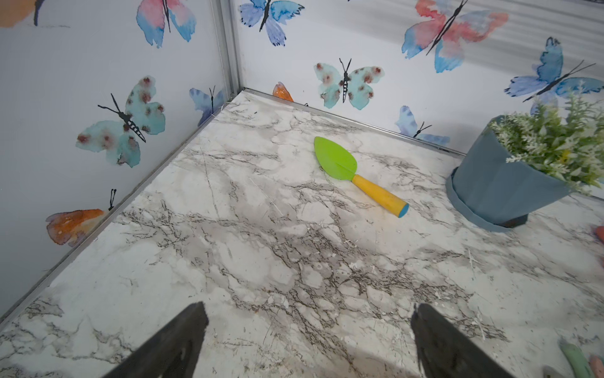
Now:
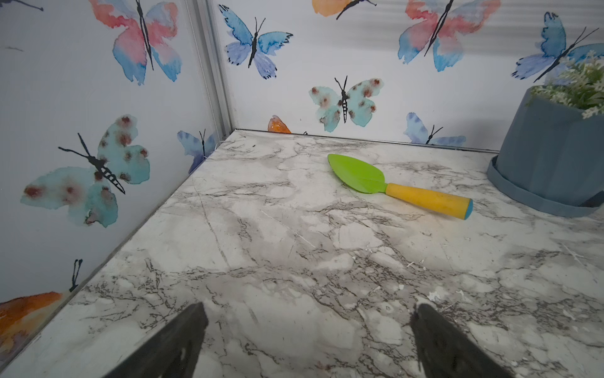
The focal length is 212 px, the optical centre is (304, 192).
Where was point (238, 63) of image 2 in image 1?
[250, 25]
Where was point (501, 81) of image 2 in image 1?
[492, 95]
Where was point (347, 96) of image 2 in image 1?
[349, 78]
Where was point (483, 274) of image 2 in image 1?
[395, 258]
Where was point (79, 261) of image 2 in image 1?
[114, 190]
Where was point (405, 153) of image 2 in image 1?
[386, 146]
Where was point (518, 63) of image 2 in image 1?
[512, 81]
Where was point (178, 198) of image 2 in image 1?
[187, 155]
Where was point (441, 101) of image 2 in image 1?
[433, 101]
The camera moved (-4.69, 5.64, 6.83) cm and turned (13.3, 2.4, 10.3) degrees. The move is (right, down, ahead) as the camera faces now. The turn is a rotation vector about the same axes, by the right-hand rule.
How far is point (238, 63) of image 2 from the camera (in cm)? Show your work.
Match in image 1: (250, 25)
Lens distortion: small, but non-square pixels can throw off triangulation
Depth ≈ 44.6 cm
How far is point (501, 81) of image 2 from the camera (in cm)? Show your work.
Match in image 1: (492, 95)
Lens distortion: small, but non-square pixels can throw off triangulation
Depth ≈ 38.9 cm
